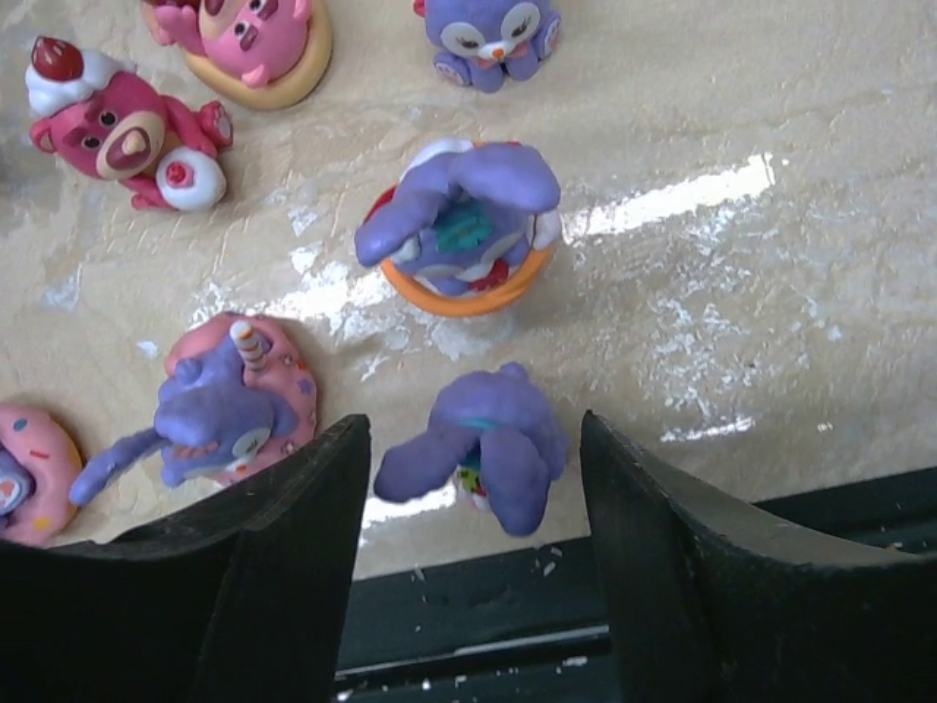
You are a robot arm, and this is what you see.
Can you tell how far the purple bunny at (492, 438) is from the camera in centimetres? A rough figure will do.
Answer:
I'd say 13 centimeters.
